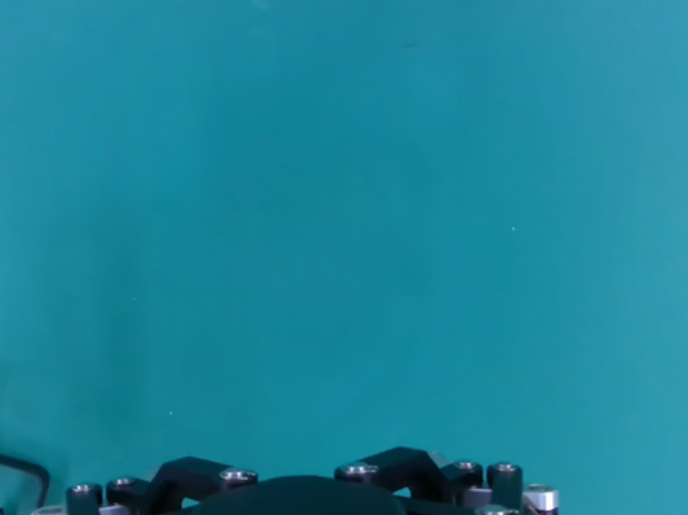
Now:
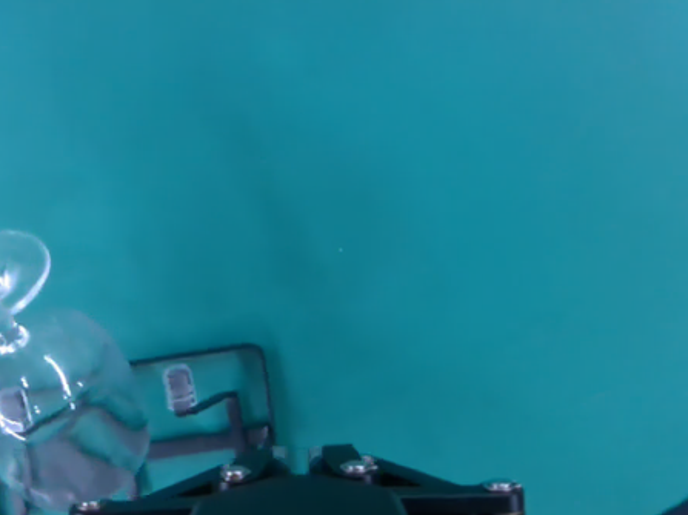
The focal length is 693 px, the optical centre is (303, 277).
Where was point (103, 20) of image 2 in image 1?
[39, 99]
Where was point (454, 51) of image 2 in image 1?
[352, 271]
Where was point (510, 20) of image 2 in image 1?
[413, 266]
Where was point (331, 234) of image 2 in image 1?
[168, 390]
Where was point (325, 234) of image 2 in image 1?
[162, 388]
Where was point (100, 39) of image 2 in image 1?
[28, 115]
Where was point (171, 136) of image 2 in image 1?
[55, 232]
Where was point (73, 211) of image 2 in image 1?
out of view
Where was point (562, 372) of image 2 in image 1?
out of view
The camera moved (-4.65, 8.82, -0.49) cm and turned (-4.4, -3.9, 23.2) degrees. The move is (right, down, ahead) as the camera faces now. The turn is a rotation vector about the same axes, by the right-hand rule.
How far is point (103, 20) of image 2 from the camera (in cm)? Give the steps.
In image 1: (39, 99)
Lens distortion: small
Without the rotation = (39, 99) rotated by (4.4, 3.9, -23.2) degrees = (28, 157)
Disparity in y = 157 - 20 = 137 px
Pixels from centre = 157 - 277 = -120 px
Depth = (focal length · move down - pixels from centre · move ahead) / disparity = (693 · 8.82 - (-120) · (-0.49)) / 137 = (6112.26 - 58.8) / 137 = 6053.46 / 137 = 44.2 cm
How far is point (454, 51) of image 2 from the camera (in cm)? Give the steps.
In image 1: (352, 271)
Lens distortion: small
Without the rotation = (352, 271) rotated by (4.4, 3.9, -23.2) degrees = (382, 190)
Disparity in y = 190 - 51 = 139 px
Pixels from centre = 190 - 277 = -87 px
Depth = (focal length · move down - pixels from centre · move ahead) / disparity = (693 · 8.82 - (-87) · (-0.49)) / 139 = (6112.26 - 42.63) / 139 = 6069.63 / 139 = 43.7 cm
